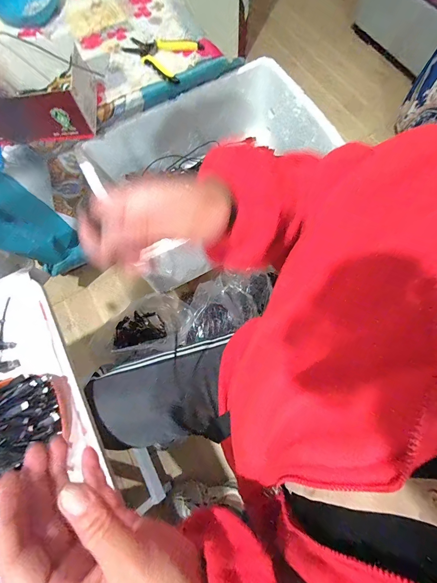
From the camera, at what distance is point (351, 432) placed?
19.4 cm

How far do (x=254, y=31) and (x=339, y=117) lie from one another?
0.517 meters

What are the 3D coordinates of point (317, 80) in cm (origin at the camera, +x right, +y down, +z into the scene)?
(42.0, -89.6, 120.0)

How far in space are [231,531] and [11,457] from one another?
0.287m

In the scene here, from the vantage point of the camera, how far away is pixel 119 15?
638mm

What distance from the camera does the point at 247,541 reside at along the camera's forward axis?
21.1 cm

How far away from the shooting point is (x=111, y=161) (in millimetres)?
697

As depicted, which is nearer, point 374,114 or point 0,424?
point 0,424

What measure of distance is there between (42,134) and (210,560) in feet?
2.162

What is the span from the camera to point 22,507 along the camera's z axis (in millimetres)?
174

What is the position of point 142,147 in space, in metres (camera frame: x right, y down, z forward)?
(-0.193, -0.366, 0.717)

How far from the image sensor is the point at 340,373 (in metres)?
0.210

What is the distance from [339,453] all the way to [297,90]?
734mm

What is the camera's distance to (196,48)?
1.917 ft

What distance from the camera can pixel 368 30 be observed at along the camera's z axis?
1.223 meters

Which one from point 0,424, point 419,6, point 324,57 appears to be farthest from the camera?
point 324,57

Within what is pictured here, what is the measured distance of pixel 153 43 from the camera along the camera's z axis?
23.26 inches

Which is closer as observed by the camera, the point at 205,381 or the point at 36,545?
the point at 36,545

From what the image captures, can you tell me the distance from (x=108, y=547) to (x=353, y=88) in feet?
5.197

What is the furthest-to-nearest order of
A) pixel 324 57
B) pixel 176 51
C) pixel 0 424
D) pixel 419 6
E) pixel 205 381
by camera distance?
pixel 324 57
pixel 419 6
pixel 176 51
pixel 205 381
pixel 0 424

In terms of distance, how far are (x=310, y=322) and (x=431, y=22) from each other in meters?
1.467

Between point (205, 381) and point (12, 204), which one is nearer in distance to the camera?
point (205, 381)

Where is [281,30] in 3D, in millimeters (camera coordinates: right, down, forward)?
(280, -1154, 1246)
